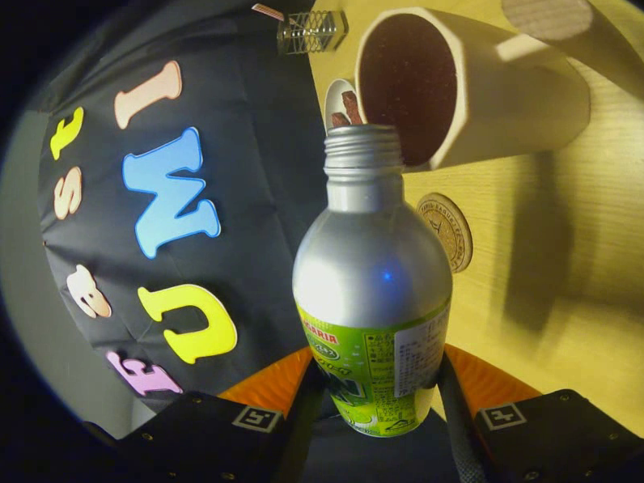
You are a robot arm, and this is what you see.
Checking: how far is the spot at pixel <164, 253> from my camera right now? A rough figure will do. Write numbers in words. six hundred seventy-three millimetres
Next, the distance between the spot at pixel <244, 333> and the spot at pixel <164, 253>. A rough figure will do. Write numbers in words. three hundred fifty-three millimetres
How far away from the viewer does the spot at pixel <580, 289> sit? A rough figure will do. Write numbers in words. one hundred five millimetres
